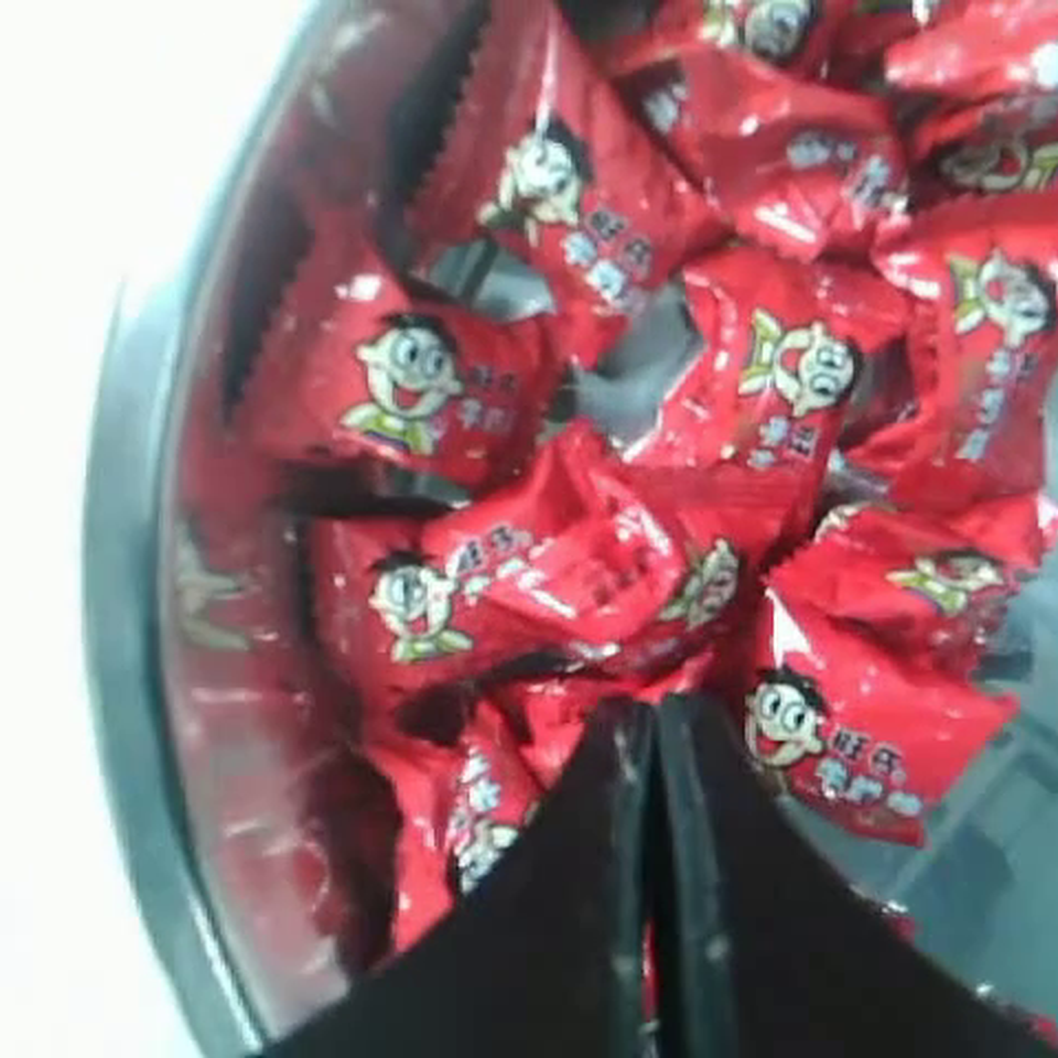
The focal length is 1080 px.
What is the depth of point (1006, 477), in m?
0.14
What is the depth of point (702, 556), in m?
0.13
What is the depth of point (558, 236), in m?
0.13
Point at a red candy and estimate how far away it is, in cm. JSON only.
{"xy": [547, 166], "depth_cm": 12.5}
